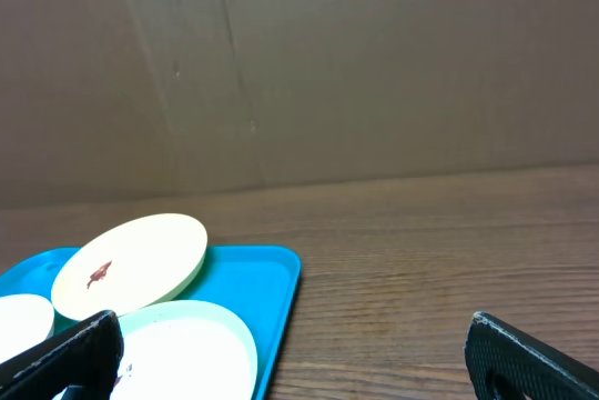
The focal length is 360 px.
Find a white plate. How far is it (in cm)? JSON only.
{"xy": [135, 266], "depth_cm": 46.9}
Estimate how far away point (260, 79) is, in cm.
56.2
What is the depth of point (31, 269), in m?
0.506
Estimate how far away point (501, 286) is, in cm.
34.9
